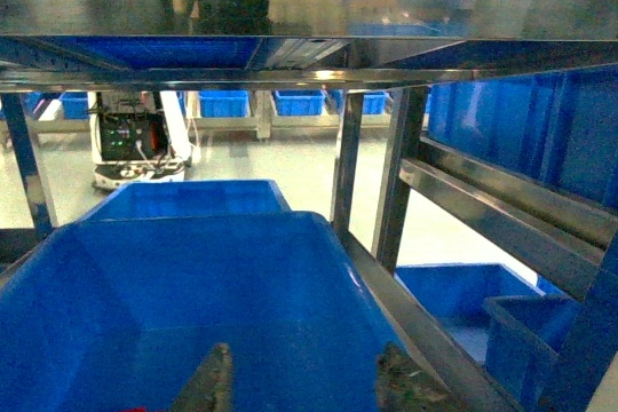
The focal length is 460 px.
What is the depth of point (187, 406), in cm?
7.7
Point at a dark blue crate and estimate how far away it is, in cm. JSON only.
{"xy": [193, 198], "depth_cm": 106.1}
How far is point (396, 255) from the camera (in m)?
1.034
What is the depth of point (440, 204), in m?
0.818
